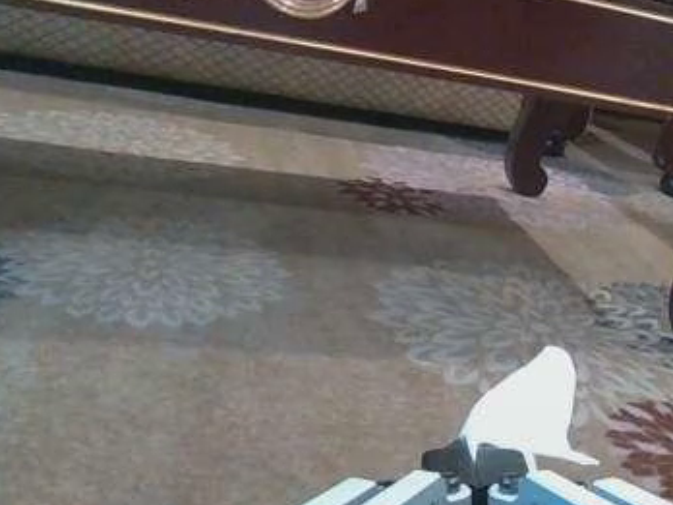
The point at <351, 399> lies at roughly 29.4 inches from the camera.
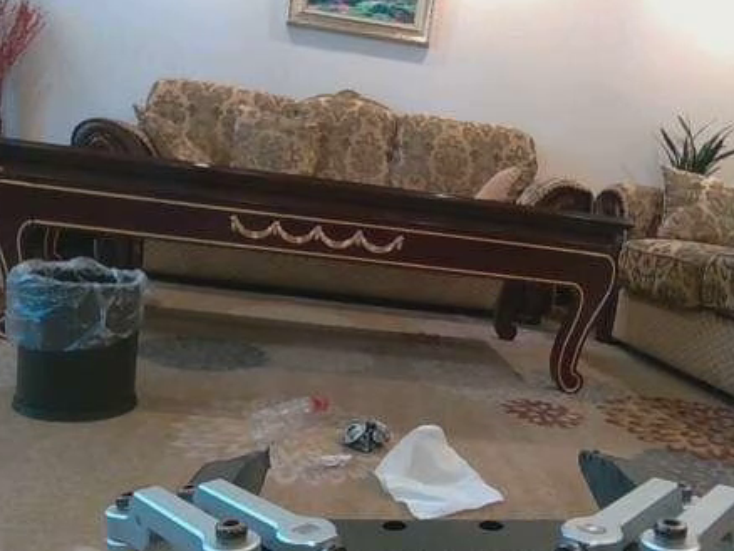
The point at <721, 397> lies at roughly 78.5 inches from the camera.
